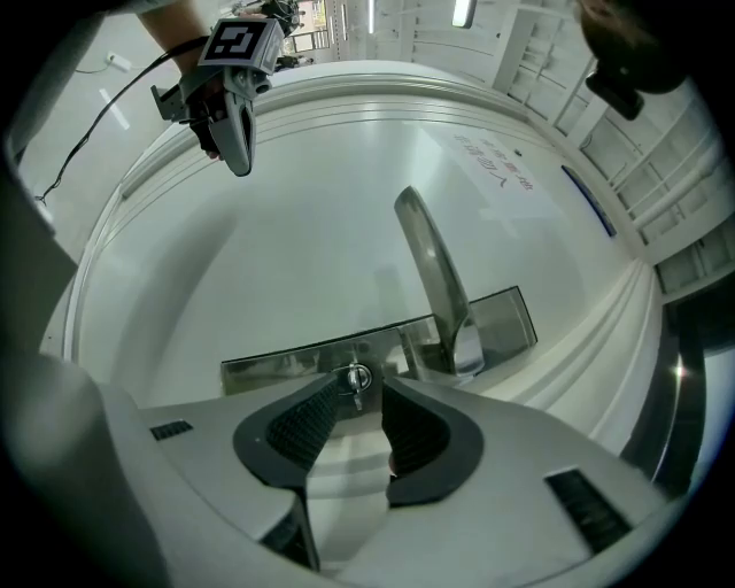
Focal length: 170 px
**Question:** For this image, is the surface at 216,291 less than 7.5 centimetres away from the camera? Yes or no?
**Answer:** no

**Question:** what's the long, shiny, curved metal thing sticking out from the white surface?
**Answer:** a door handle

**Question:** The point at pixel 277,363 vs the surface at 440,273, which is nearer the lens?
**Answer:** The surface at 440,273 is nearer.

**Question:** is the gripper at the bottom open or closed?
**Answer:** open

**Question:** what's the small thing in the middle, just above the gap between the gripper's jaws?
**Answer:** a key in a lock

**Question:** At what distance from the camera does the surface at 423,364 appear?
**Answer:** 14.5 centimetres or so.

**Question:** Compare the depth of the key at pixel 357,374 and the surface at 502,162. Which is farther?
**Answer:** the surface at 502,162

